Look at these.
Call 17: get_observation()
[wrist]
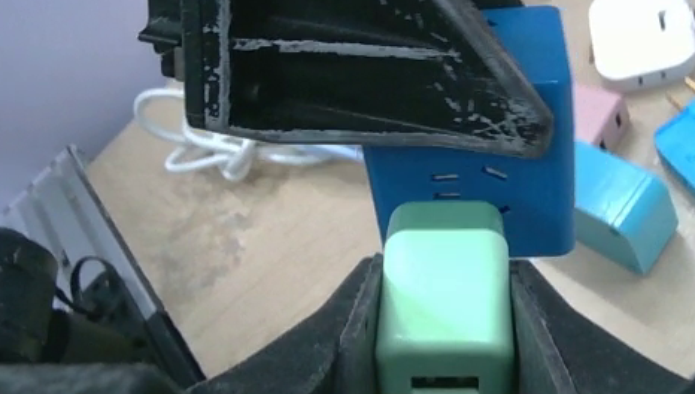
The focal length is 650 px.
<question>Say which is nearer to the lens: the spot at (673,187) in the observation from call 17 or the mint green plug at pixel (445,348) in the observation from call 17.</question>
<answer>The mint green plug at pixel (445,348) in the observation from call 17.</answer>
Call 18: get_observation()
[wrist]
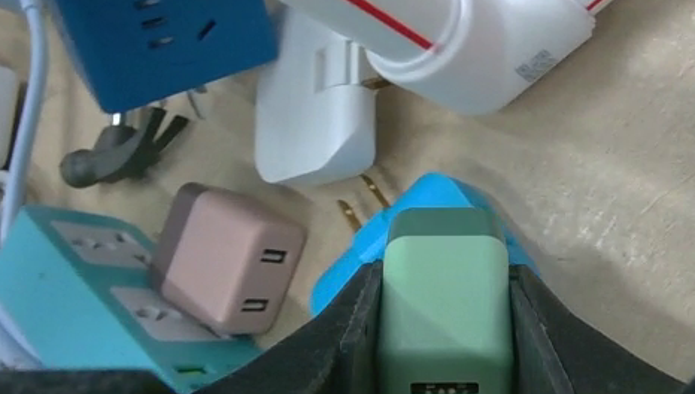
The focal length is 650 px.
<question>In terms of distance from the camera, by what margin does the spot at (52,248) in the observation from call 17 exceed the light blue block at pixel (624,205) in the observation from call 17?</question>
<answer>326 mm.</answer>
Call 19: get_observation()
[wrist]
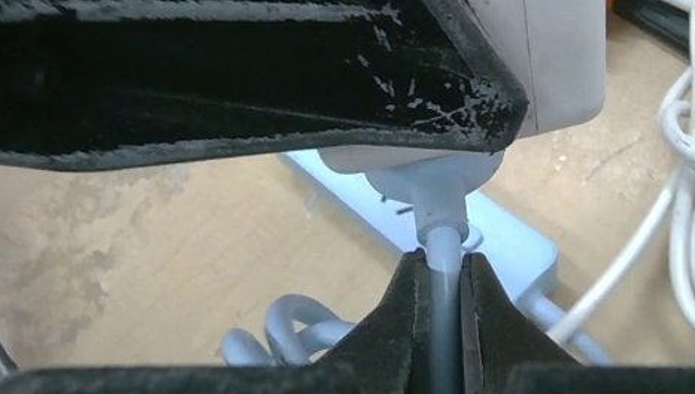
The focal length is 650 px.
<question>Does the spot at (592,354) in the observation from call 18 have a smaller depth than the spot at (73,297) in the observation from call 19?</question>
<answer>Yes.</answer>
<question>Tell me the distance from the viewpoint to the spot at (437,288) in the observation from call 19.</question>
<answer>118 mm.</answer>
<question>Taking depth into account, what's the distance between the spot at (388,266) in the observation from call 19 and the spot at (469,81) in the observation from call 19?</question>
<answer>231 mm.</answer>
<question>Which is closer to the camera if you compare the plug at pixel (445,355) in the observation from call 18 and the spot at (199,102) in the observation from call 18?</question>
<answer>The plug at pixel (445,355) in the observation from call 18.</answer>
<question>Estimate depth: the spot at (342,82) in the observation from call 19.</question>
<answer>97 mm.</answer>
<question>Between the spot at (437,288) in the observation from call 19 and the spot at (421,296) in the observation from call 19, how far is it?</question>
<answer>5 mm.</answer>
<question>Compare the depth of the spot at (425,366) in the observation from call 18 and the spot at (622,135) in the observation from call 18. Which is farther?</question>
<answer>The spot at (622,135) in the observation from call 18.</answer>
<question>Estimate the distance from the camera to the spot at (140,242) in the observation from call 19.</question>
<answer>416 mm.</answer>
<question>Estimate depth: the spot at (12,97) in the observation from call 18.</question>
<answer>373 mm.</answer>
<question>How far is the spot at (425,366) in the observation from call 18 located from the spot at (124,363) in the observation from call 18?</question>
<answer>127 mm.</answer>
